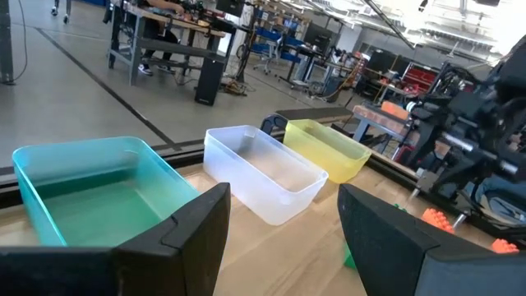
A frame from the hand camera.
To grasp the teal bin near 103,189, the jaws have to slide left.
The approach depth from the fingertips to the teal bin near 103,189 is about 19.5 centimeters.
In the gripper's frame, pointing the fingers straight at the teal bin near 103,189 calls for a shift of 21.2 centimeters left and 10.2 centimeters down.
